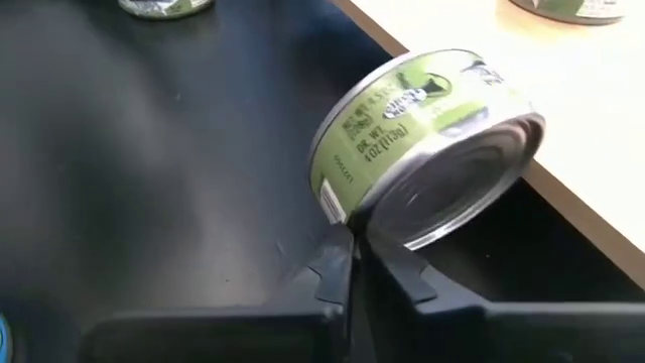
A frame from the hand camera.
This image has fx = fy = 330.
The green-labelled tin located at <423, 142> lies at a distance from the spot at pixel <222, 155> of about 13.0 cm.
The green-labelled tin located at <423, 142> is at a depth of 8.9 cm.
distance from the spot at pixel <105, 238> to the spot at pixel <326, 173> is roughly 11.8 cm
In camera coordinates, the spot at pixel <231, 285> has a depth of 14.0 cm.
The spot at pixel <452, 263> sits 15.0 cm from the camera.
Comparing the spot at pixel <105, 238> with the spot at pixel <326, 173>, the nearer to the camera is the spot at pixel <326, 173>.
The direct distance between the spot at pixel <452, 263> and the spot at pixel <356, 254> works out to 7.7 cm.
